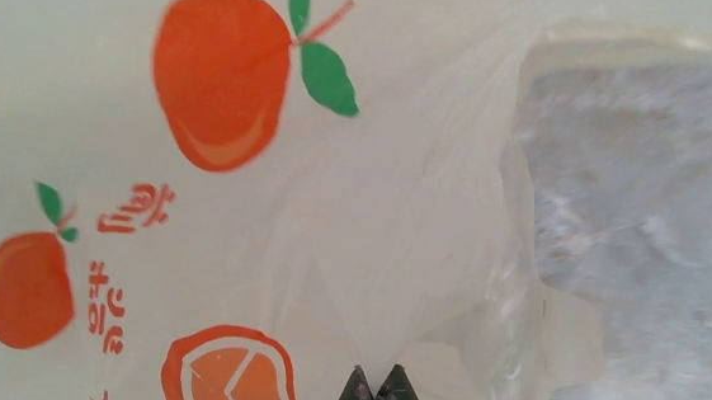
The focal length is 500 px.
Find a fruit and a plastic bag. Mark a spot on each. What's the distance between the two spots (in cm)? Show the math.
Fruit: at (221, 59), depth ≈ 22.5 cm
Plastic bag: at (240, 198), depth ≈ 21.9 cm
Difference in the image plane ≈ 6.4 cm
Depth difference = 22.5 - 21.9 = 0.6 cm
Total distance = sqrt(difference in the image plane^2 + depth difference^2) = sqrt(6.4^2 + 0.6^2) = 6.4 cm
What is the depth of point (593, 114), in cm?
20.7
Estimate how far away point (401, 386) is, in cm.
8.2
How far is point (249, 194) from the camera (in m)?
0.218
